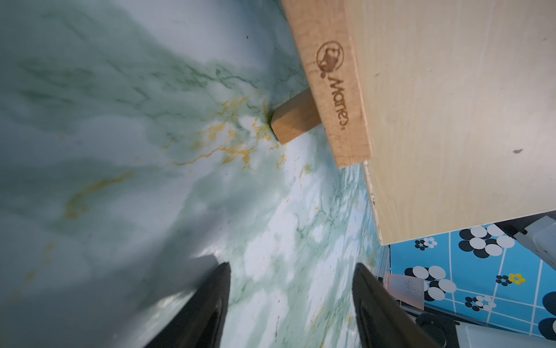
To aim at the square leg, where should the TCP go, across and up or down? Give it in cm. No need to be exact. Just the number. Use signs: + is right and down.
(0, -6)

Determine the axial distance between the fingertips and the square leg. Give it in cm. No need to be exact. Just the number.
6

